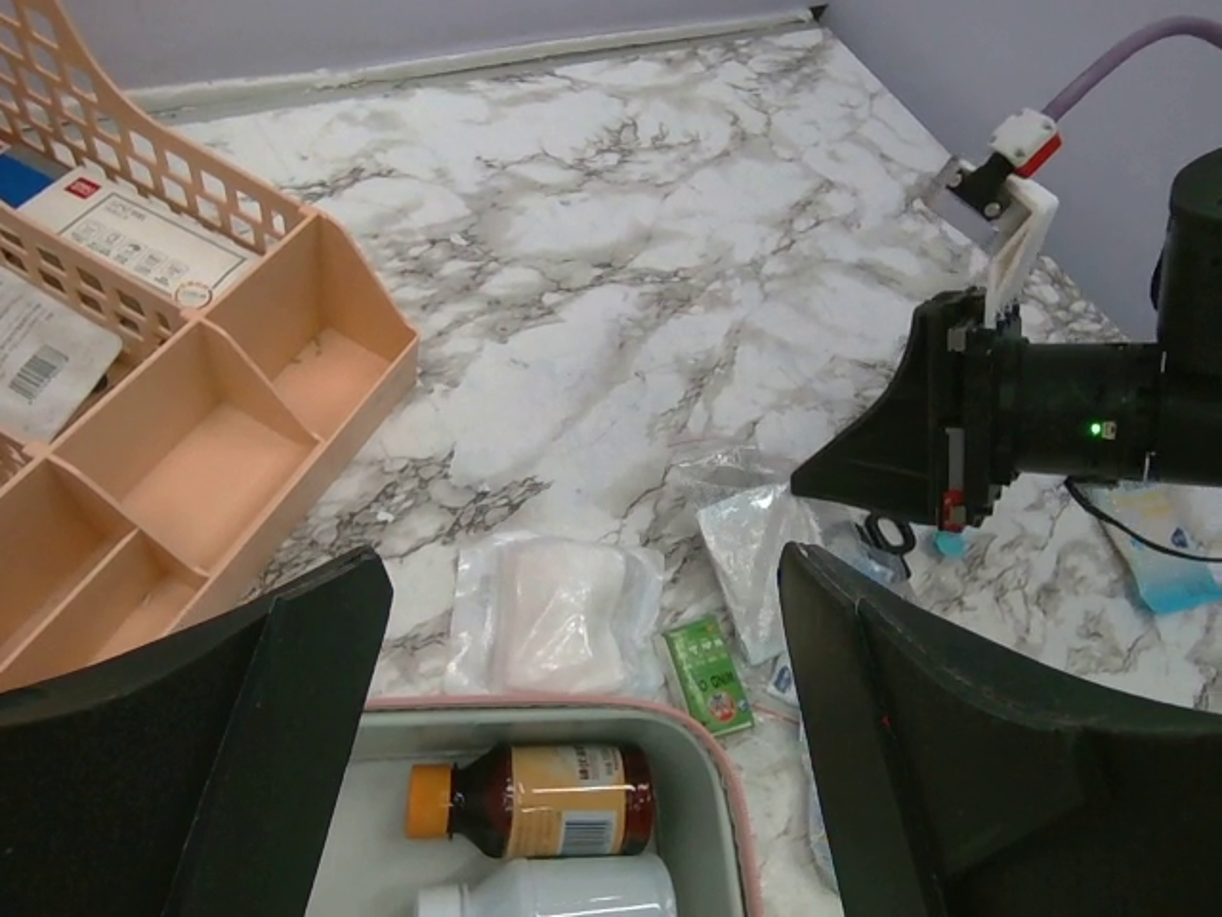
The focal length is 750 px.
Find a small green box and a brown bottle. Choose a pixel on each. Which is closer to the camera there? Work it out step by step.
Small green box: at (707, 671), depth ≈ 37.6 cm
Brown bottle: at (535, 801), depth ≈ 29.7 cm
Comparison: 29.7 < 37.6
Answer: brown bottle
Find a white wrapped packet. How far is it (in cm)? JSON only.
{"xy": [554, 614], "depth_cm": 36.3}
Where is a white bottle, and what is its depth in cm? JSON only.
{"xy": [554, 887], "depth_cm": 28.9}
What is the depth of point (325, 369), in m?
0.416
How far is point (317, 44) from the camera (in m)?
0.530
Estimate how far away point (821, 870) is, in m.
0.363
